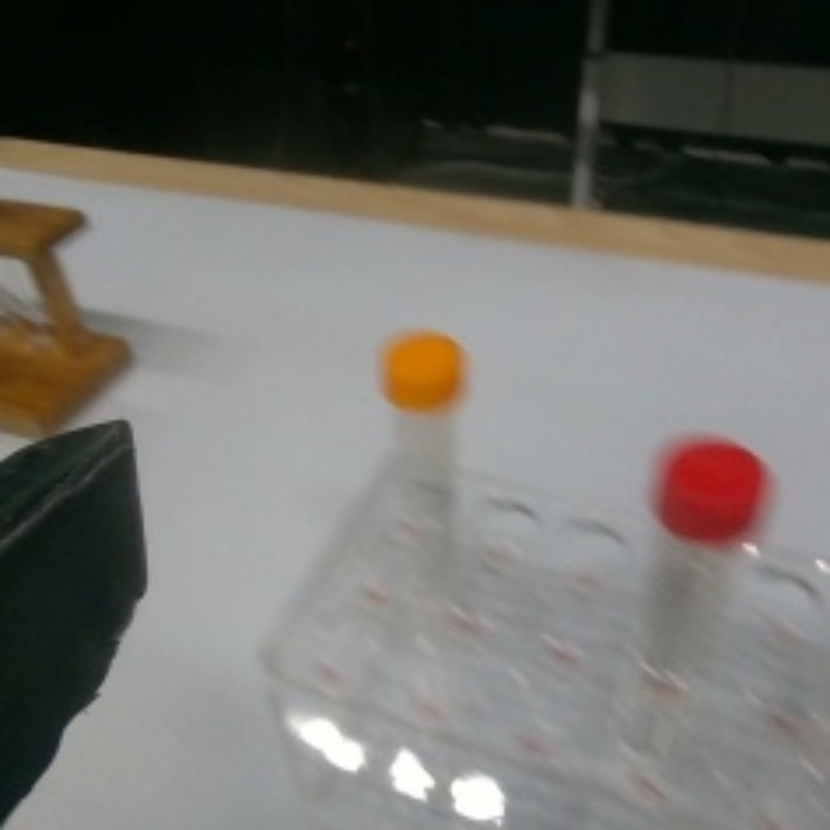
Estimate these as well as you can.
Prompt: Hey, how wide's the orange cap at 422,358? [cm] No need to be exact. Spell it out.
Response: two centimetres

